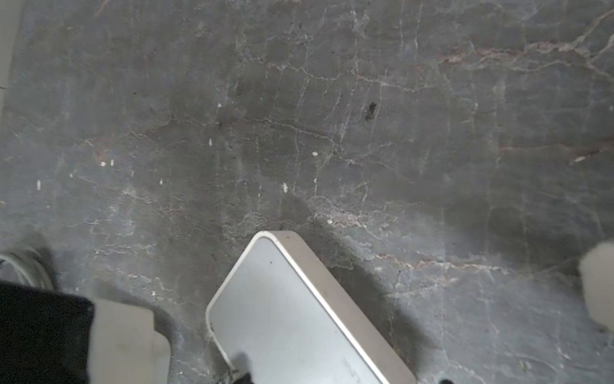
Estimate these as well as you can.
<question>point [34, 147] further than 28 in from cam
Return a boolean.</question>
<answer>false</answer>
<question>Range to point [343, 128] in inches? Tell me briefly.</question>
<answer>Point [343, 128] has a depth from the camera of 6.9 in.</answer>
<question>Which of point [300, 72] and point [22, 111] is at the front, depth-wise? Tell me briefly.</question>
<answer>Point [300, 72] and point [22, 111] differ in depth, and the closer of them is point [300, 72].</answer>
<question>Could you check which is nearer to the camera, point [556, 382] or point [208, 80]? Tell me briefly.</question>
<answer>Looking at point [556, 382] and point [208, 80], what sits nearer the lens is point [556, 382].</answer>
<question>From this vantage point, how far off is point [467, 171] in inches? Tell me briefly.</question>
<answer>Point [467, 171] appears at a camera distance of 5.4 in.</answer>
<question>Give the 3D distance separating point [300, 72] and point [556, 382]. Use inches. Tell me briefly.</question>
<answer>The straight-line distance between point [300, 72] and point [556, 382] is 7.4 in.</answer>
